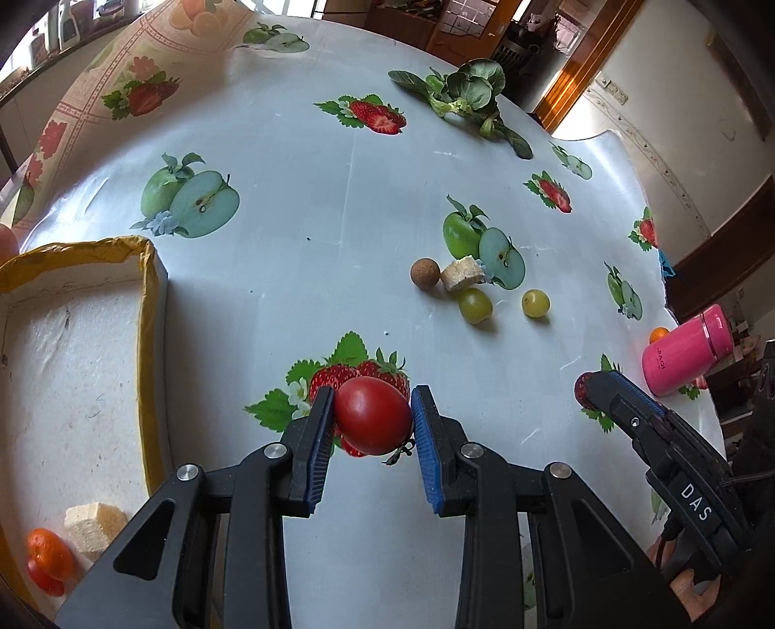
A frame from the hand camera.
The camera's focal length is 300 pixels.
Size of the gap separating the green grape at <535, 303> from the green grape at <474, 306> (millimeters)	46
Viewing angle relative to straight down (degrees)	27
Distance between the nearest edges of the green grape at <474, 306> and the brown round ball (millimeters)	21
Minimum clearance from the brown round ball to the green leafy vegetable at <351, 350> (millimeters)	55
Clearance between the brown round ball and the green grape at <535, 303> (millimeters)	85
